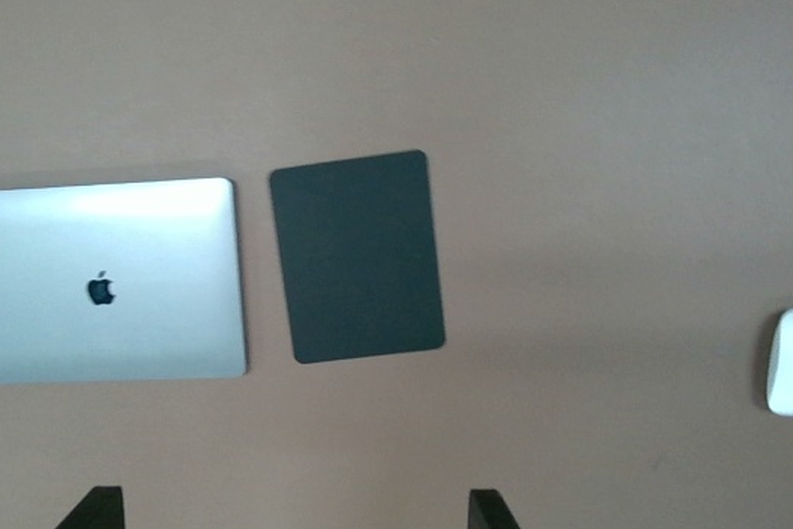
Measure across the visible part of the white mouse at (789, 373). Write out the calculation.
True size ≈ 11.1 cm
Endpoints: (789, 310), (789, 414)
Size in the image = 414 - 310 = 104 px
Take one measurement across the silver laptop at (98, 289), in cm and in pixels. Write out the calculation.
True size ≈ 21.0 cm
Endpoints: (92, 186), (104, 379)
Size in the image = sqrt((104 - 92)^2 + (379 - 186)^2) = 193 px
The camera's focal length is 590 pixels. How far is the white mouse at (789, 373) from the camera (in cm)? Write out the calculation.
Distance = focal length * true size / size in the image = 590 * 11.1 / 104 = 63.0 cm
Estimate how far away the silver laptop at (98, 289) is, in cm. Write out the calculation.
Distance = focal length * true size / size in the image = 590 * 21.0 / 193 = 64.2 cm
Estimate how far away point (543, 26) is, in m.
0.57
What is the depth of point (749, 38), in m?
0.56
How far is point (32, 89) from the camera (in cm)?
60.1
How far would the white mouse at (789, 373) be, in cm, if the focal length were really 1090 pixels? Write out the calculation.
Distance = focal length * true size / size in the image = 1090 * 11.1 / 104 = 116.3 cm
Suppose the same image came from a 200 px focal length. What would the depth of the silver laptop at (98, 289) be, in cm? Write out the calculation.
Distance = focal length * true size / size in the image = 200 * 21.0 / 193 = 21.8 cm
